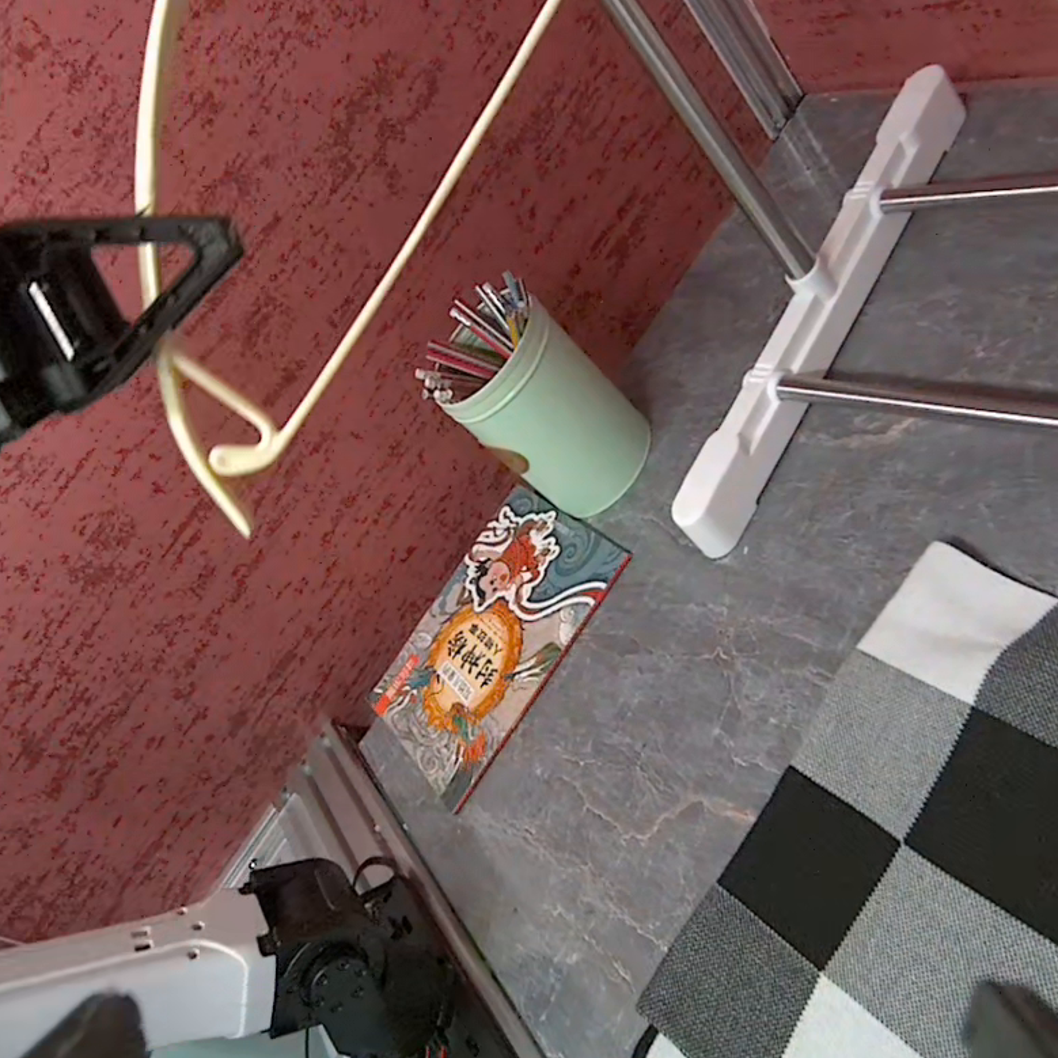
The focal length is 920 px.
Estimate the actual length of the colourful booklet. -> 23 cm.
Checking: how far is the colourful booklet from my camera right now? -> 77 cm.
